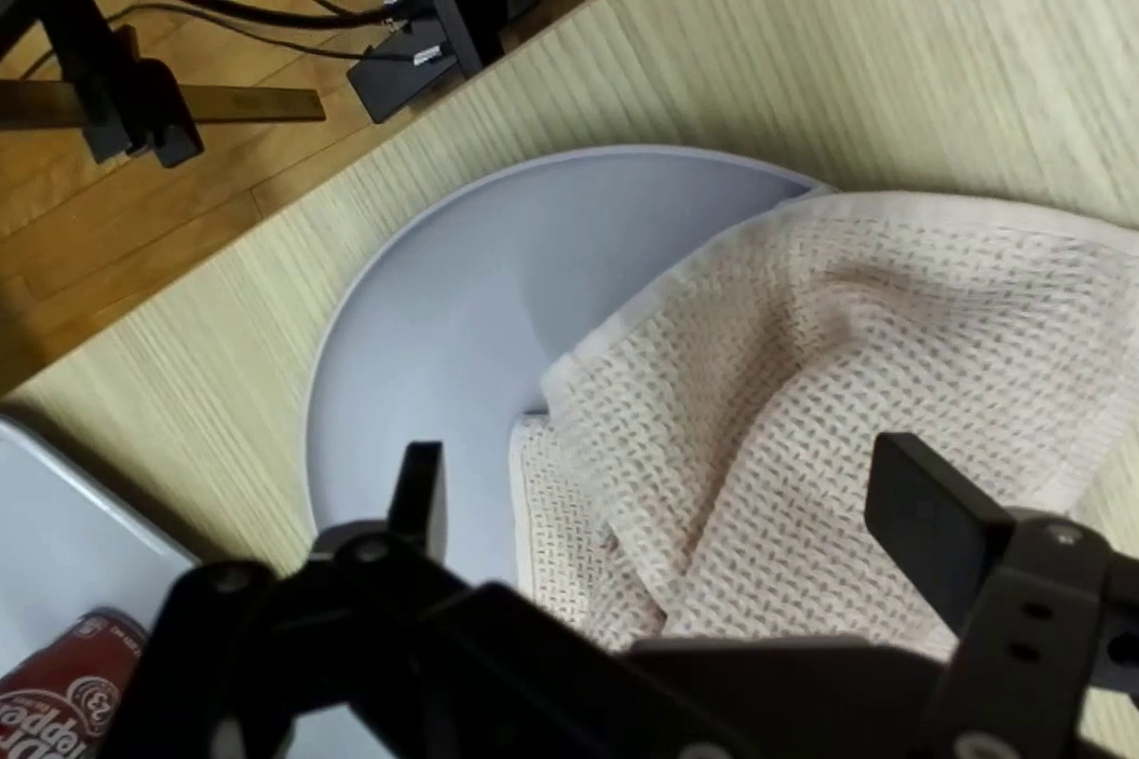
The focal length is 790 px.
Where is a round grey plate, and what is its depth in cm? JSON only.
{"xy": [426, 356], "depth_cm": 29.4}
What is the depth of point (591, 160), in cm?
25.0
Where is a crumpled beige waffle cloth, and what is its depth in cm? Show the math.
Location: (848, 410)
Edge pixels: (543, 413), (1124, 432)
Size in the image = sqrt((1124 - 543)^2 + (432 - 413)^2) = 581 px
Real size: about 16.0 cm
Depth = focal length * real size / size in the image = 790 * 16.0 / 581 = 21.8 cm
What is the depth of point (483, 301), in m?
0.280
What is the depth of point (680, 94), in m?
0.239
